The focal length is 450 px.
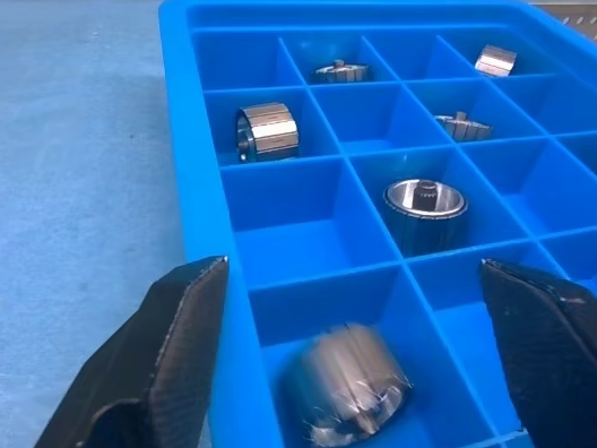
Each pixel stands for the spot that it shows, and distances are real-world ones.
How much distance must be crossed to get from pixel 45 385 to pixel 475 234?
0.160m

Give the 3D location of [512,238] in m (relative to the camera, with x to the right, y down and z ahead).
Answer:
(0.078, 0.005, 0.161)

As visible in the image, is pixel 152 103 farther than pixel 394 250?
Yes

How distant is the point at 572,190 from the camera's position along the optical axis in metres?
0.187

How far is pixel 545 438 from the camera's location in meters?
0.074

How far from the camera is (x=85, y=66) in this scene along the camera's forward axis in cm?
26.4

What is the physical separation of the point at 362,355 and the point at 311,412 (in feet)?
0.067

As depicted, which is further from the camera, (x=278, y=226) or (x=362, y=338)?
(x=278, y=226)

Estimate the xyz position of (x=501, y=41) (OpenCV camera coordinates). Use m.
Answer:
(0.122, -0.110, 0.267)

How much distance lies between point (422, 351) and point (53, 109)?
21.6 cm

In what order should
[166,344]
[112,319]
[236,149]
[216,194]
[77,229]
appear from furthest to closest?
[236,149] → [77,229] → [112,319] → [216,194] → [166,344]

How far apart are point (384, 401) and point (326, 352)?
2.0cm

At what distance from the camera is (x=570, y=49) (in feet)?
0.775

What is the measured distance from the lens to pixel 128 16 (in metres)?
0.317

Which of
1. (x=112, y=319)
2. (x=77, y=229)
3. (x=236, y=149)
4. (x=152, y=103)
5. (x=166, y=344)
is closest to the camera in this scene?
(x=166, y=344)

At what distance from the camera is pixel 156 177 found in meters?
0.202

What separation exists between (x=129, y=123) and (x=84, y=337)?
12.3 centimetres

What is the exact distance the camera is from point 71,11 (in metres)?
0.314

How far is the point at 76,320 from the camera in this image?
0.484 feet

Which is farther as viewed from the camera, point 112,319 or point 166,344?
point 112,319

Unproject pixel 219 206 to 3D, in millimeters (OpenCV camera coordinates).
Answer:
(-22, -5, 123)

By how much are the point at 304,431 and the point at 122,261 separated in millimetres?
92

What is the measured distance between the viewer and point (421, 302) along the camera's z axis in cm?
12.5
